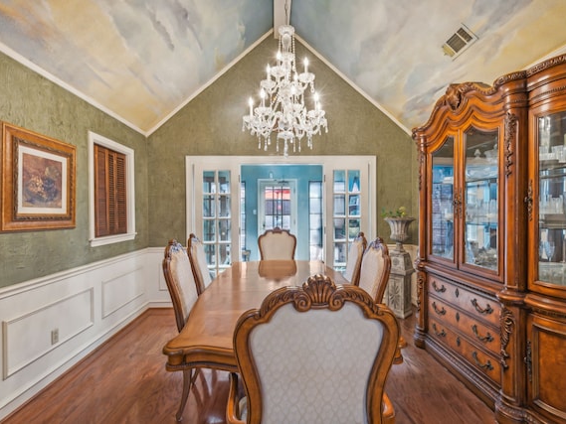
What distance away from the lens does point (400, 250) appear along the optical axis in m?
3.75

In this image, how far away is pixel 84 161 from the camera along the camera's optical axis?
283cm

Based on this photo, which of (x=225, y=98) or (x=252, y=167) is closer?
(x=225, y=98)

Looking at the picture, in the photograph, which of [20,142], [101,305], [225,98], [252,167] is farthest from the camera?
[252,167]

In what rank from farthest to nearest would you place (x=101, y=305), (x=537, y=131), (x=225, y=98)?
(x=225, y=98) → (x=101, y=305) → (x=537, y=131)

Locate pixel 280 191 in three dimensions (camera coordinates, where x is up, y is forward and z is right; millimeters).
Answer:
(447, 6555, -58)

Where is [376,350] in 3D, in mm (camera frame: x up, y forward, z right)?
(-429, 953, 291)

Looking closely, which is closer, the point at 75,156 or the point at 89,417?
the point at 89,417

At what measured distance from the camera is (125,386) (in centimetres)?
227

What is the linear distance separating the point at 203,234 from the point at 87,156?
5.58 feet

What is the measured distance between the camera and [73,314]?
8.60 ft

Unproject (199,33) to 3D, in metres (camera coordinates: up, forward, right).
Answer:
(1.81, 3.11, -0.84)

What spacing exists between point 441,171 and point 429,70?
41.3 inches

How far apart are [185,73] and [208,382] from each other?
3178 millimetres

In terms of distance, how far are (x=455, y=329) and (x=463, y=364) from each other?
0.25 m

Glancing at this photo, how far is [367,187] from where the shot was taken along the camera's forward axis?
4165 millimetres

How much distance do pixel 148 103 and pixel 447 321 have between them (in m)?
3.77

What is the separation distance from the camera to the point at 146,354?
2.78 m

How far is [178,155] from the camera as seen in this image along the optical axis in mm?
4082

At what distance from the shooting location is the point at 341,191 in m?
4.18

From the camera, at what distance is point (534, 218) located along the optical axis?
1738 mm

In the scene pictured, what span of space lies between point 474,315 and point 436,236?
0.74 m

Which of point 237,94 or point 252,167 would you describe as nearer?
point 237,94
